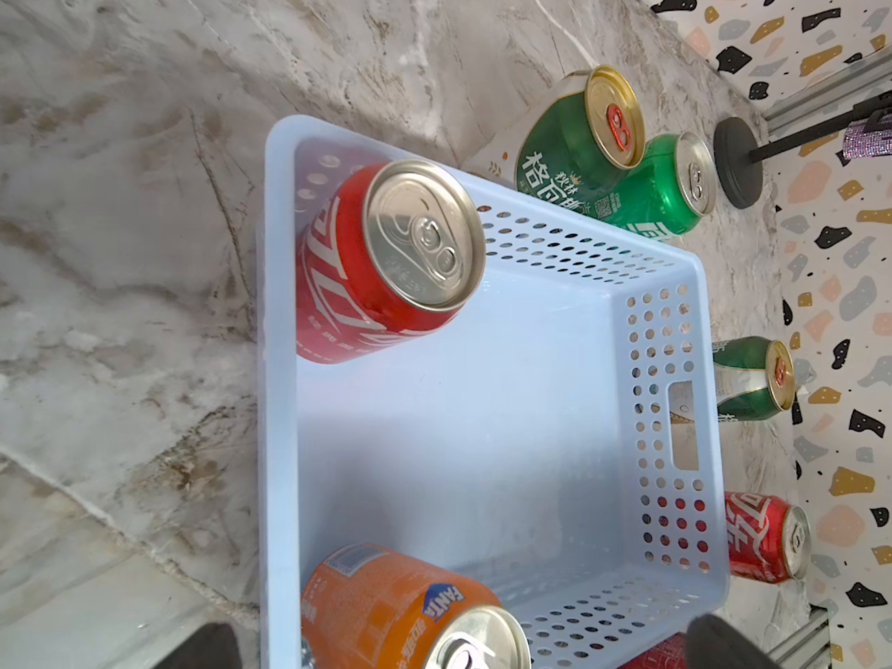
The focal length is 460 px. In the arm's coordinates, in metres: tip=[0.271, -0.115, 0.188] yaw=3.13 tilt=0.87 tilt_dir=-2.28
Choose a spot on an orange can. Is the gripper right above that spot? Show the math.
Orange can: at (416, 642)
Spot straight below the gripper: (303, 563)
Error right in the image ≈ 0.033 m
Error up in the image ≈ -0.026 m
Image right, in the arm's axes = (cos(yaw), sin(yaw)) = (cos(3.13), sin(3.13)) = (-1.000, 0.012)
Image up, in the arm's axes = (-sin(yaw), cos(yaw)) = (-0.012, -1.000)
Move = error right × image right + error up × image up = 0.033 × (-1.000, 0.012) + (-0.026) × (-0.012, -1.000) = (-0.033, 0.026) m
Target = tip + move = (0.271, -0.115) + (-0.033, 0.026) = (0.238, -0.089) m
Length of the move = √((-0.033)² + 0.026²) = 0.042 m
Lined up (within 0.02 m)? 0.042 ≥ 0.02, so no
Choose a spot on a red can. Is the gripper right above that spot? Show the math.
Red can: at (393, 249)
Spot straight below the gripper: (303, 563)
Error right in the image ≈ 0.015 m
Error up in the image ≈ 0.104 m
Image right, in the arm's axes = (cos(yaw), sin(yaw)) = (cos(3.13), sin(3.13)) = (-1.000, 0.012)
Image up, in the arm's axes = (-sin(yaw), cos(yaw)) = (-0.012, -1.000)
Move = error right × image right + error up × image up = 0.015 × (-1.000, 0.012) + 0.104 × (-0.012, -1.000) = (-0.016, -0.104) m
Target = tip + move = (0.271, -0.115) + (-0.016, -0.104) = (0.255, -0.219) m
Length of the move = √((-0.016)² + (-0.104)²) = 0.105 m
Lined up (within 0.02 m)? 0.105 ≥ 0.02, so no
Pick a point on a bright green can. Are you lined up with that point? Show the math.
Bright green can: at (663, 198)
Spot straight below the gripper: (303, 563)
Error right in the image ≈ 0.217 m
Error up in the image ≈ 0.193 m
Image right, in the arm's axes = (cos(yaw), sin(yaw)) = (cos(3.13), sin(3.13)) = (-1.000, 0.012)
Image up, in the arm's axes = (-sin(yaw), cos(yaw)) = (-0.012, -1.000)
Move = error right × image right + error up × image up = 0.217 × (-1.000, 0.012) + 0.193 × (-0.012, -1.000) = (-0.219, -0.190) m
Target = tip + move = (0.271, -0.115) + (-0.219, -0.190) = (0.052, -0.305) m
Length of the move = √((-0.219)² + (-0.190)²) = 0.290 m
Lined up (within 0.02 m)? 0.290 ≥ 0.02, so no
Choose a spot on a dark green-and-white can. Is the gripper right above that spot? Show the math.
Dark green-and-white can: at (754, 367)
Spot straight below the gripper: (303, 563)
Error right in the image ≈ 0.333 m
Error up in the image ≈ 0.099 m
Image right, in the arm's axes = (cos(yaw), sin(yaw)) = (cos(3.13), sin(3.13)) = (-1.000, 0.012)
Image up, in the arm's axes = (-sin(yaw), cos(yaw)) = (-0.012, -1.000)
Move = error right × image right + error up × image up = 0.333 × (-1.000, 0.012) + 0.099 × (-0.012, -1.000) = (-0.334, -0.095) m
Target = tip + move = (0.271, -0.115) + (-0.334, -0.095) = (-0.063, -0.210) m
Length of the move = √((-0.334)² + (-0.095)²) = 0.347 m
Lined up (within 0.02 m)? 0.347 ≥ 0.02, so no
